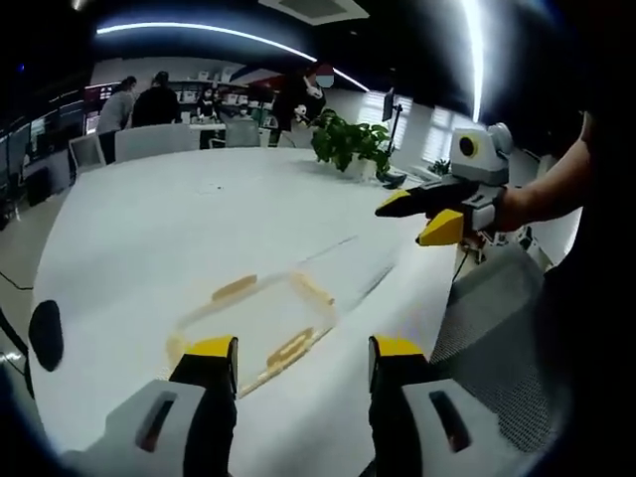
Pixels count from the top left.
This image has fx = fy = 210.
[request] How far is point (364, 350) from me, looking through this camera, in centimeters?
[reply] 21.6 cm.
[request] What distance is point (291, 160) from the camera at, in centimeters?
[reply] 99.3 cm.
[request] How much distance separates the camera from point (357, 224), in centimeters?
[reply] 51.0 cm.
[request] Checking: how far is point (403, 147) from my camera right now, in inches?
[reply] 193.7 in.
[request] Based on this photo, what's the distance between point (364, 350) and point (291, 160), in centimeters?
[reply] 95.1 cm.
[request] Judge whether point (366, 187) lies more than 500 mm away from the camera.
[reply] Yep.
